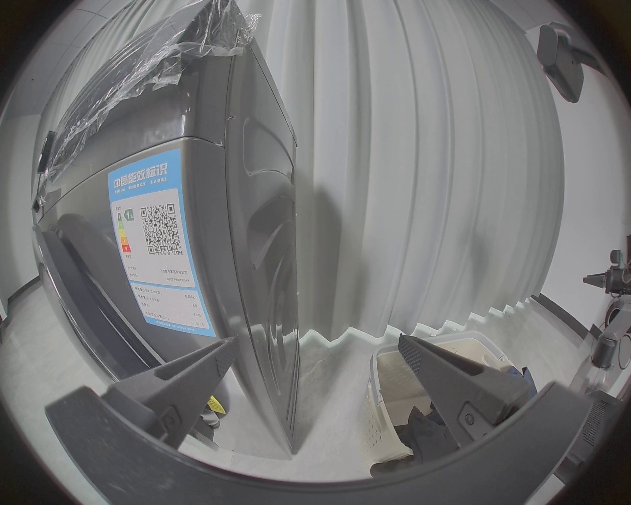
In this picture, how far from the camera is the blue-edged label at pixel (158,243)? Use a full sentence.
The blue-edged label at pixel (158,243) has a depth from the camera of 7.1 centimetres.

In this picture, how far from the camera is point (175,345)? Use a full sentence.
Point (175,345) has a depth from the camera of 9.8 centimetres.

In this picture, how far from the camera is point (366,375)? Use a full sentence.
Point (366,375) has a depth from the camera of 60.6 centimetres.

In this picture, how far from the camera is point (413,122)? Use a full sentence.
Point (413,122) has a depth from the camera of 45.8 centimetres.

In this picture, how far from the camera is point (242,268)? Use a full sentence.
Point (242,268) has a depth from the camera of 12.2 centimetres.

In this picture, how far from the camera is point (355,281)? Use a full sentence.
Point (355,281) has a depth from the camera of 72.7 centimetres.

